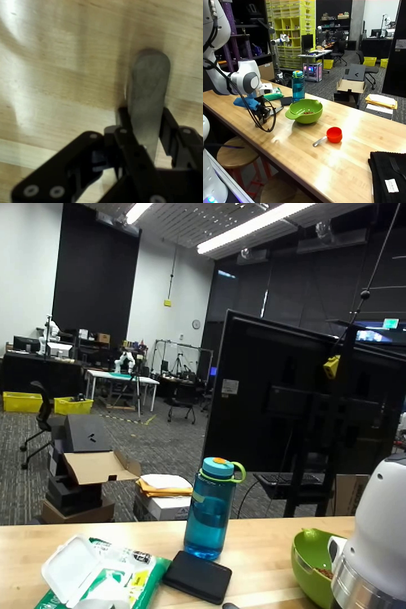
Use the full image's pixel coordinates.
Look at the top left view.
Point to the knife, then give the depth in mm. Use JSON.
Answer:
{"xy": [149, 84], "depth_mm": 143}

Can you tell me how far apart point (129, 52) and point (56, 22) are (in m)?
0.06

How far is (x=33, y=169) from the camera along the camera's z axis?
199 millimetres

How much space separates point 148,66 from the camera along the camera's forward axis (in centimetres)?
13.8

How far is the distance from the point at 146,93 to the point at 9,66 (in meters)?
0.10

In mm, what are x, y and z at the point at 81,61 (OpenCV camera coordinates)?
(-15, -30, 155)

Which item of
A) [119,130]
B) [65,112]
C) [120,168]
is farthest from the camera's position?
[65,112]

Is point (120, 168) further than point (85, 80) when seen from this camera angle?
No

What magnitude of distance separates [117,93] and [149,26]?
5.5 cm

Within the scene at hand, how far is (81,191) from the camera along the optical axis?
109mm

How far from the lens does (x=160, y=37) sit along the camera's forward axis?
0.15 metres

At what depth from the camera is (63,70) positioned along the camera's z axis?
158mm

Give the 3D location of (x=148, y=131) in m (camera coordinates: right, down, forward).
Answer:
(0.036, 0.024, 0.160)

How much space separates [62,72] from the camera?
159 millimetres

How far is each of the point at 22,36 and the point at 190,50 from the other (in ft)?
0.40

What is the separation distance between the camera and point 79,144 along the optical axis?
0.11 metres

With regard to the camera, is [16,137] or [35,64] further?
[16,137]

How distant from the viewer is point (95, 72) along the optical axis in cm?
15.9
